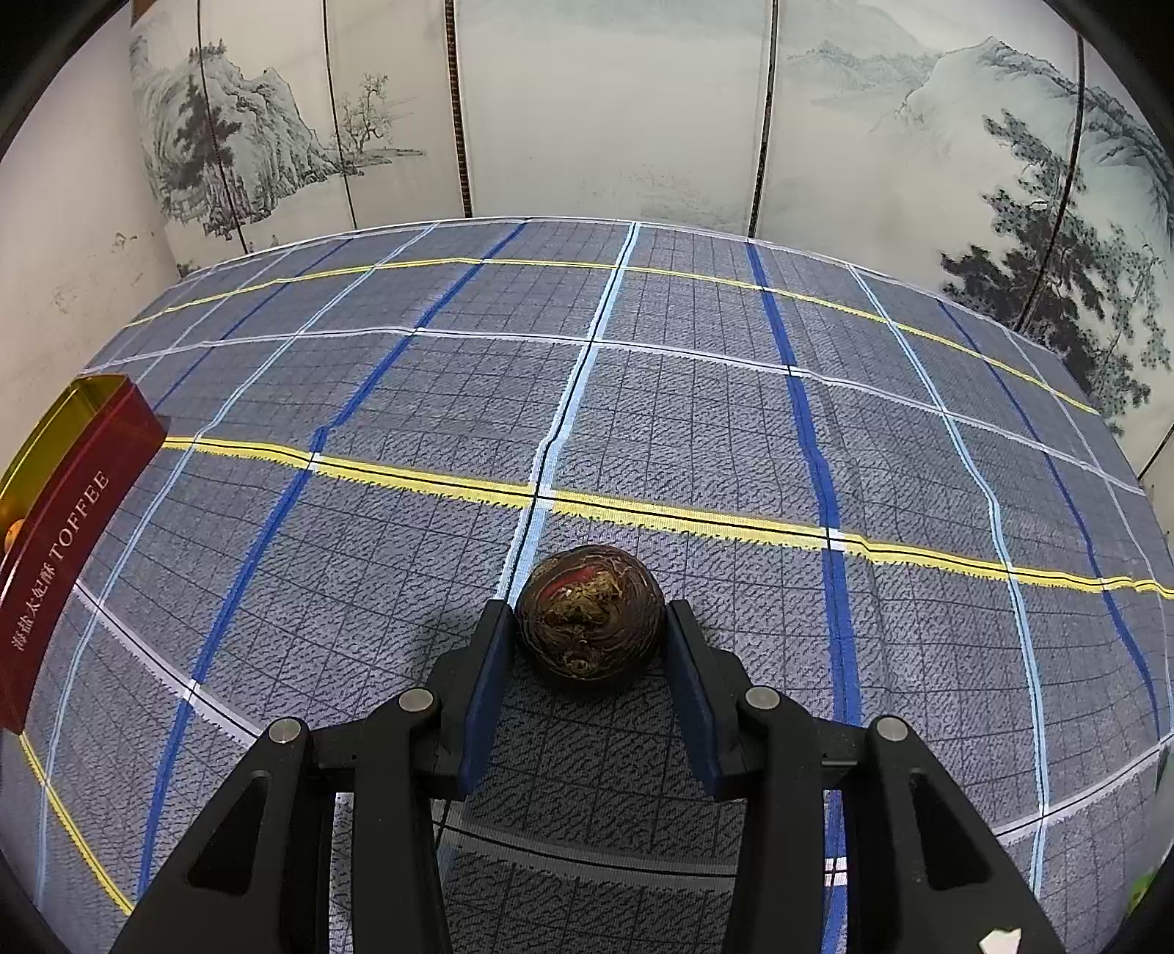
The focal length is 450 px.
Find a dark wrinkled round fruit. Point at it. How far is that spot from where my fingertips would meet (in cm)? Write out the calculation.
Where the fingertips would meet: pixel (586, 623), depth ≈ 12.9 cm
Dark wrinkled round fruit: pixel (588, 604), depth ≈ 10.4 cm
Forward = object depth − fingertip depth = 10.4 − 12.9 = -2.5 cm
Right of the fingertips ≈ 0.0 cm
Down from the fingertips ≈ -1.2 cm
Total distance = √(forward² + right² + down²) = √((-2.5)² + 0.0² + (-1.2)²) = 2.8 cm
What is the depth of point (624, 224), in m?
0.36
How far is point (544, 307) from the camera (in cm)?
24.8
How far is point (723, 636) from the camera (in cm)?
12.3
